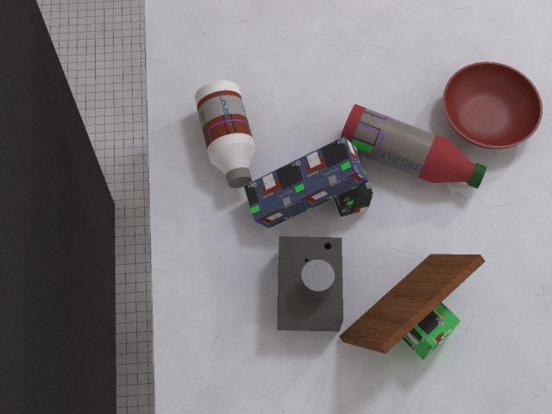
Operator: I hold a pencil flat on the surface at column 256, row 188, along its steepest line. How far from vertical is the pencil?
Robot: about 62°
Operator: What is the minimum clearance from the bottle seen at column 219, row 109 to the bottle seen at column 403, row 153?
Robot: about 10.5 cm
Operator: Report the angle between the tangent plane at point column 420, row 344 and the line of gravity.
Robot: about 0°
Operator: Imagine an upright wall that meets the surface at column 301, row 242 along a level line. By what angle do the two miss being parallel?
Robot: about 90°
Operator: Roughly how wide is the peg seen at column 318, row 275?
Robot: about 3.7 cm
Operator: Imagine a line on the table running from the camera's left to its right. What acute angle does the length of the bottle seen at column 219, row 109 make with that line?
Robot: about 76°
